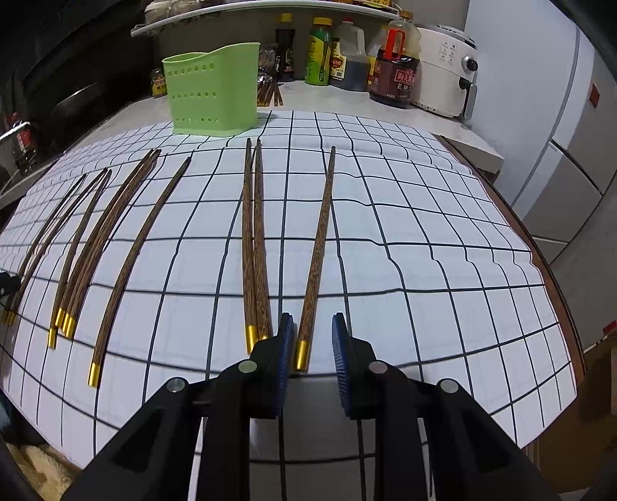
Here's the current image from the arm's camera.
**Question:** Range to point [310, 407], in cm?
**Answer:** It's roughly 10.6 cm from the lens.

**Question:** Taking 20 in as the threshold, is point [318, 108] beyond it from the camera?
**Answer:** No

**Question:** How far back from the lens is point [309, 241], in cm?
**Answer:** Close to 17.1 cm.

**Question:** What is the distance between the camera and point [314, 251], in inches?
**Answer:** Maybe 6.5 in.

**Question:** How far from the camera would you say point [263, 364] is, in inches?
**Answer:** Roughly 3.2 in.

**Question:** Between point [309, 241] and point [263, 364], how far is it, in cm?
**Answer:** About 10.6 cm.

